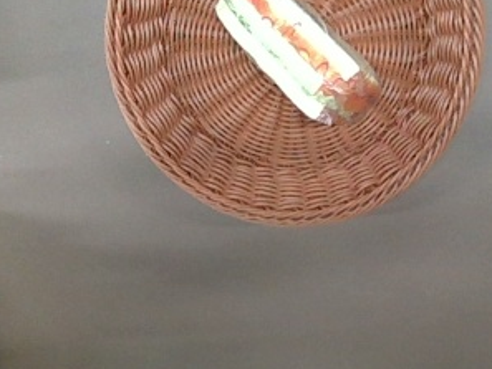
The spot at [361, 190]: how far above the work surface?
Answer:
4.5 centimetres
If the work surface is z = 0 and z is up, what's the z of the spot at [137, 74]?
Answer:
3.9 centimetres
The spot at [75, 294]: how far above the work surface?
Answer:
0.0 centimetres
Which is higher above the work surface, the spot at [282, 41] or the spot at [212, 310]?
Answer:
The spot at [282, 41]
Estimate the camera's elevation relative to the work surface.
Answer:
57.1 centimetres
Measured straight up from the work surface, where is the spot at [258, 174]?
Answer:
2.1 centimetres
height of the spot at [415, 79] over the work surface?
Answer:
1.6 centimetres
